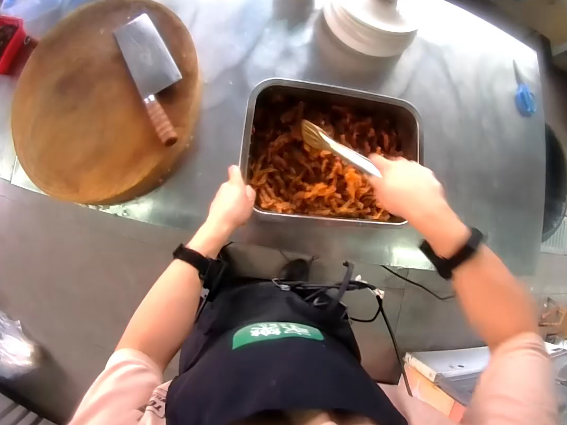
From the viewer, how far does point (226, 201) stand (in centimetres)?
49.8

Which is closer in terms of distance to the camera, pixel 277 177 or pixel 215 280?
pixel 215 280

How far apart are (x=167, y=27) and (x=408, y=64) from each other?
0.604 m

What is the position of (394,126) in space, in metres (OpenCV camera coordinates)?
(0.244, -0.188, 0.659)

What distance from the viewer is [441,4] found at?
815mm

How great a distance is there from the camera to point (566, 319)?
1753mm

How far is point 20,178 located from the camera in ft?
1.983

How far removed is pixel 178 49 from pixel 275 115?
251mm

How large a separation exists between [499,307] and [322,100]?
0.503 metres

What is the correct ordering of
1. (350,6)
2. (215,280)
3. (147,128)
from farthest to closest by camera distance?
(350,6), (147,128), (215,280)

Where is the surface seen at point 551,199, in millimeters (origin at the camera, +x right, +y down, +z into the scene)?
(1200, -24, 1071)

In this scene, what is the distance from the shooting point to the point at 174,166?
2.116ft

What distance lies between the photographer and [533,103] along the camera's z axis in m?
0.781

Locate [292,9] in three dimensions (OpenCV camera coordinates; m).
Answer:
(0.015, -0.506, 0.688)

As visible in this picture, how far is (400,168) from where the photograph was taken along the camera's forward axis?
410 millimetres

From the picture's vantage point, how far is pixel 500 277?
0.314m

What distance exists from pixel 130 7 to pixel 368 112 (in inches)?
23.85

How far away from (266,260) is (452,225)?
1161mm

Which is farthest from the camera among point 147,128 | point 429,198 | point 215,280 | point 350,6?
point 350,6

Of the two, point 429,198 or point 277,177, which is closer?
point 429,198

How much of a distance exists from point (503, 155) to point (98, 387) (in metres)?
1.034

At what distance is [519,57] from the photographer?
2.640 ft
